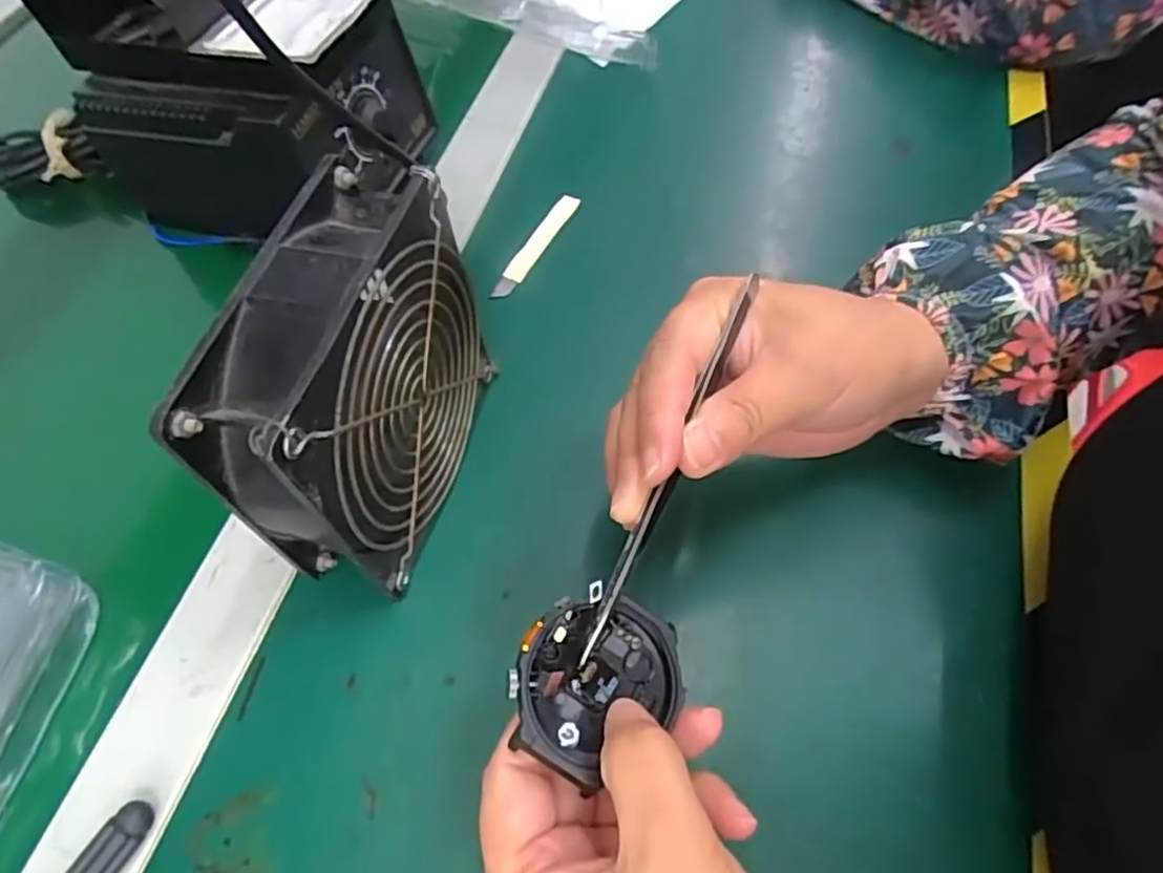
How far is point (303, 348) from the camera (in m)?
0.24
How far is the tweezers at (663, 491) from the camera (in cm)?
21.6
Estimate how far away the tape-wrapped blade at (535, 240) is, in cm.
38.2
